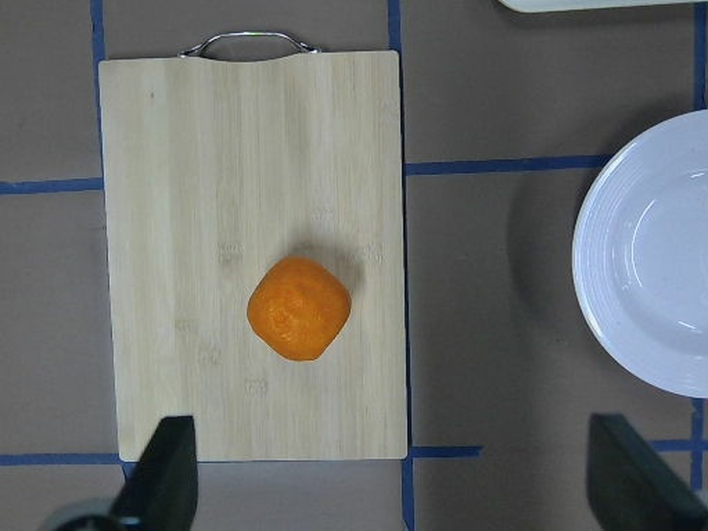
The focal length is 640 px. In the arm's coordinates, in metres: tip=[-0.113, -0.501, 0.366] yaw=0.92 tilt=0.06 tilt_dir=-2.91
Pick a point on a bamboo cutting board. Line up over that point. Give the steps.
Bamboo cutting board: pixel (244, 164)
Where the gripper would land: (371, 239)
Error right in the image ≈ -0.102 m
Error up in the image ≈ 0.062 m
Image right, in the arm's axes = (cos(yaw), sin(yaw)) = (cos(0.92), sin(0.92)) = (0.606, 0.796)
Image up, in the arm's axes = (-sin(yaw), cos(yaw)) = (-0.796, 0.606)
Move = error right × image right + error up × image up = -0.102 × (0.606, 0.796) + 0.062 × (-0.796, 0.606) = (-0.111, -0.044) m
Goal = tip + move = (-0.113, -0.501) + (-0.111, -0.044) = (-0.224, -0.545) m
Distance to move = √((-0.111)² + (-0.044)²) = 0.119 m
Lined up to begin with (within 0.02 m)? 0.119 ≥ 0.02, so no
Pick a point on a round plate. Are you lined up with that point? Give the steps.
Round plate: pixel (675, 226)
Where the gripper would land: (371, 239)
Error right in the image ≈ 0.245 m
Error up in the image ≈ 0.009 m
Image right, in the arm's axes = (cos(yaw), sin(yaw)) = (cos(0.92), sin(0.92)) = (0.606, 0.796)
Image up, in the arm's axes = (-sin(yaw), cos(yaw)) = (-0.796, 0.606)
Move = error right × image right + error up × image up = 0.245 × (0.606, 0.796) + 0.009 × (-0.796, 0.606) = (0.141, 0.200) m
Goal = tip + move = (-0.113, -0.501) + (0.141, 0.200) = (0.028, -0.301) m
Distance to move = √(0.141² + 0.200²) = 0.245 m
Lined up (within 0.02 m)? 0.245 ≥ 0.02, so no
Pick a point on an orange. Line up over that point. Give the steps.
Orange: pixel (299, 305)
Where the gripper would land: (371, 239)
Error right in the image ≈ -0.053 m
Error up in the image ≈ -0.040 m
Image right, in the arm's axes = (cos(yaw), sin(yaw)) = (cos(0.92), sin(0.92)) = (0.606, 0.796)
Image up, in the arm's axes = (-sin(yaw), cos(yaw)) = (-0.796, 0.606)
Move = error right × image right + error up × image up = -0.053 × (0.606, 0.796) + (-0.040) × (-0.796, 0.606) = (0.000, -0.066) m
Goal = tip + move = (-0.113, -0.501) + (0.000, -0.066) = (-0.113, -0.567) m
Distance to move = √(0.000² + (-0.066)²) = 0.066 m
Lined up to begin with (within 0.02 m)? 0.066 ≥ 0.02, so no
